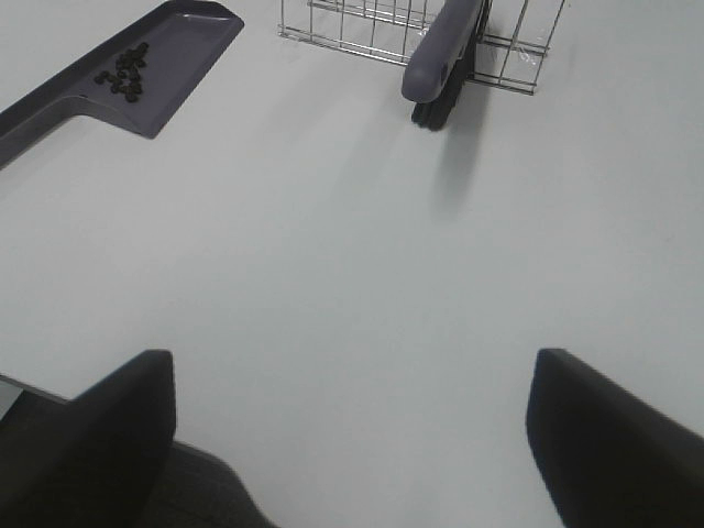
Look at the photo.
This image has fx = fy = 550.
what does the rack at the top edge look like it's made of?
It looks like thin metal wire.
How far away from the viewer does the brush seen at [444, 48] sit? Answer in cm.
41.8
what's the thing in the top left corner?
It's a dark grey dustpan with some small dark pieces in it.
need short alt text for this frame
A gripper over a pale tabletop with a dustpan holding small dark bits, a brush and a wire rack.
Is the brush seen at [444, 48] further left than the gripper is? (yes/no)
no
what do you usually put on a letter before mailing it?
a postage stamp
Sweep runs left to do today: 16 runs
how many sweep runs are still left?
There are 16 runs left.
